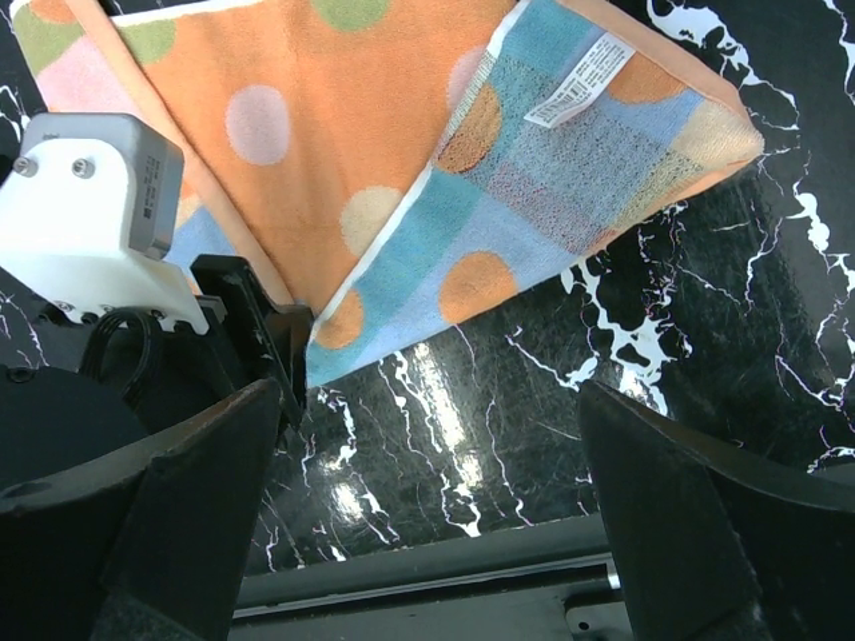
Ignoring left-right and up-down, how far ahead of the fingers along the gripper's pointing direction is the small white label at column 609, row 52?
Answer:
0.150m
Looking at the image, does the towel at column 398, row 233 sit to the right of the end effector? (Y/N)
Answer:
N
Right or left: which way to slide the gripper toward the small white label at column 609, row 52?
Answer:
right
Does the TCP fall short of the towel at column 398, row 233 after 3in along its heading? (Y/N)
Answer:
Y
